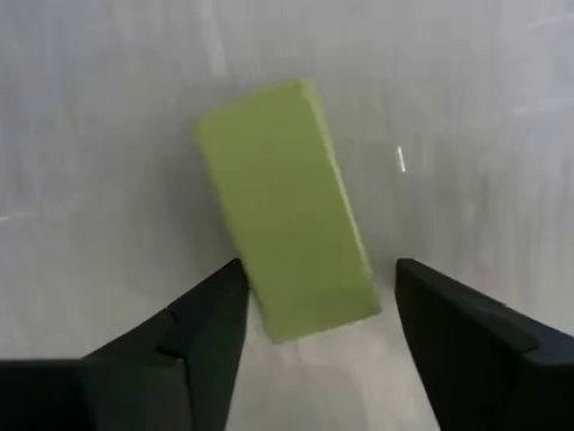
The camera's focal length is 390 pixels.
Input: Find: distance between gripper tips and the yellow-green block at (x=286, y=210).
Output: 28mm
